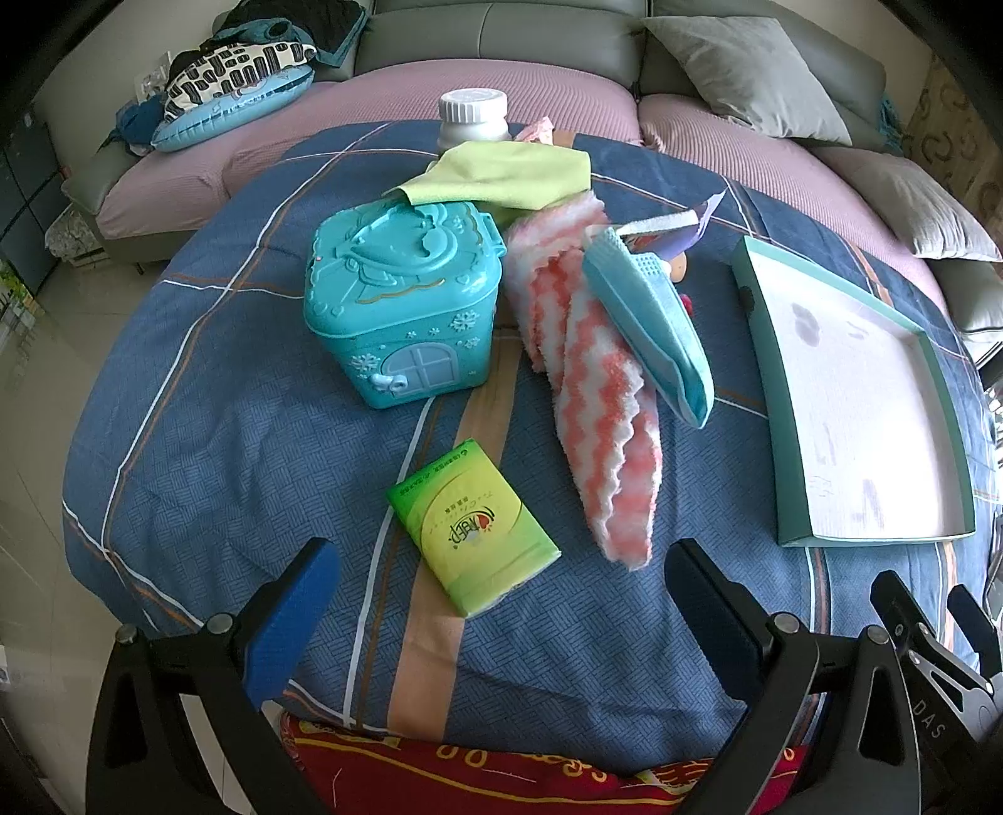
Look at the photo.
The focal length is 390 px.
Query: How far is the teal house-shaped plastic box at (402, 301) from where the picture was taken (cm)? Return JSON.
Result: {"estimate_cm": 14.1}
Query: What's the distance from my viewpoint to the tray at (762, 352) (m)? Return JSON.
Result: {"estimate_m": 0.214}
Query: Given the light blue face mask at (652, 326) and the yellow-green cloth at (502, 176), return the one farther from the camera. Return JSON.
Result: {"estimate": "yellow-green cloth"}
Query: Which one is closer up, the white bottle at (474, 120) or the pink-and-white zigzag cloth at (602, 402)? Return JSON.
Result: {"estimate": "pink-and-white zigzag cloth"}
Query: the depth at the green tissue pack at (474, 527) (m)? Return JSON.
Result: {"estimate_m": 0.159}
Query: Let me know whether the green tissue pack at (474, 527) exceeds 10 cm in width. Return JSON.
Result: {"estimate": false}
